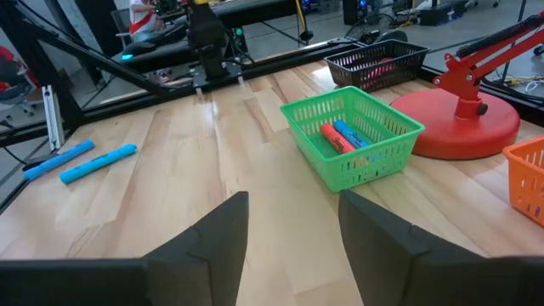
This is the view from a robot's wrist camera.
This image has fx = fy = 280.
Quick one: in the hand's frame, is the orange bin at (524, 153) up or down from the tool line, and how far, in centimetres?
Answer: down by 2.3 centimetres
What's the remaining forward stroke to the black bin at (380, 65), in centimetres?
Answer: 40.7 centimetres
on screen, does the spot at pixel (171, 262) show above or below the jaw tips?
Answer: below
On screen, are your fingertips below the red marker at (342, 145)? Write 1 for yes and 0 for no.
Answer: 1
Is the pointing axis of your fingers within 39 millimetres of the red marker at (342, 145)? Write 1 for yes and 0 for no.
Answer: 0
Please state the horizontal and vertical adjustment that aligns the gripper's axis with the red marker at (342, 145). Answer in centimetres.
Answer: right by 8.1 centimetres, down by 5.4 centimetres
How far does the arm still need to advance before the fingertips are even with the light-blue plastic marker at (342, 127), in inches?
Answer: 10.7 inches
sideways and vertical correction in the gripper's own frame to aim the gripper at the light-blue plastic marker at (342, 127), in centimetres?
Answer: right by 9.0 centimetres, down by 4.2 centimetres
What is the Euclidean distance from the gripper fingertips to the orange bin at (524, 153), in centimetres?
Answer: 23.8 centimetres
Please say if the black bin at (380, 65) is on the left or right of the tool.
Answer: right
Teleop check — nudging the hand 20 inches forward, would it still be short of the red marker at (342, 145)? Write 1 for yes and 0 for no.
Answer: 0
